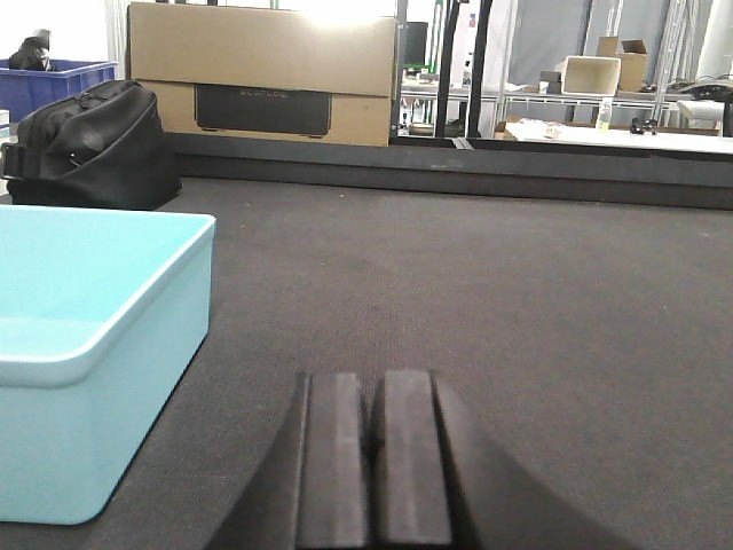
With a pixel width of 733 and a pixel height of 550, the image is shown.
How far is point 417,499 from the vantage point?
78 millimetres

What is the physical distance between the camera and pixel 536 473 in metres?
0.344

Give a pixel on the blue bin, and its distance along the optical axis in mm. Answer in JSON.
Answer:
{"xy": [97, 345], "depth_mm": 269}

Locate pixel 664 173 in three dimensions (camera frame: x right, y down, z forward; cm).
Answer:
(52.1, -14.6, 99.6)

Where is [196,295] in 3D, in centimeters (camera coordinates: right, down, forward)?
(-13.1, 2.9, 44.3)

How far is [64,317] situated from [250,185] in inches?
21.58

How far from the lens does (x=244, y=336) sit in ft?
1.619

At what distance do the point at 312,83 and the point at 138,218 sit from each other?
0.634 metres

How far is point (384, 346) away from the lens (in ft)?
1.606

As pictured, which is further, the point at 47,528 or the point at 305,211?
the point at 305,211

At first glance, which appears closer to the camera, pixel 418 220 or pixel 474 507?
pixel 474 507

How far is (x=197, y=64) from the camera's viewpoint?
1.021 metres

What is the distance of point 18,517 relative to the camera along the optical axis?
290 mm

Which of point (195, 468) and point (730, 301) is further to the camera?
point (730, 301)

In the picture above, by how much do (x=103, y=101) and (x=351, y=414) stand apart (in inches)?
34.03

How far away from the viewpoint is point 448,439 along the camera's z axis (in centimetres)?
8.8

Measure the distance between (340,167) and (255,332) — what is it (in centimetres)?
57.2

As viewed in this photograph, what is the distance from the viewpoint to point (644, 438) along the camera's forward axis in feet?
1.255
